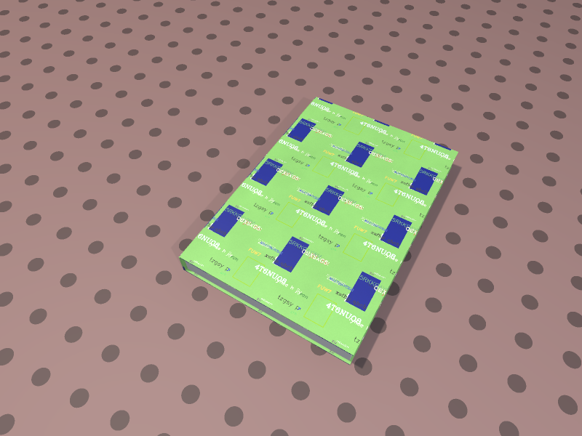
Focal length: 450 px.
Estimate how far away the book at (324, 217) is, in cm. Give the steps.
True span: about 13.4 cm
Edge pixels: (246, 177), (404, 258)
Span in pixels = sqrt((404 - 246)^2 + (258 - 177)^2) = 178 px
Depth = focal length * true span / span in pixels = 450 * 13.4 / 178 = 33.9 cm
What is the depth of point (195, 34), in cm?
49.4
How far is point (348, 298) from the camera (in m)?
0.29
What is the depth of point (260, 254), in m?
0.31
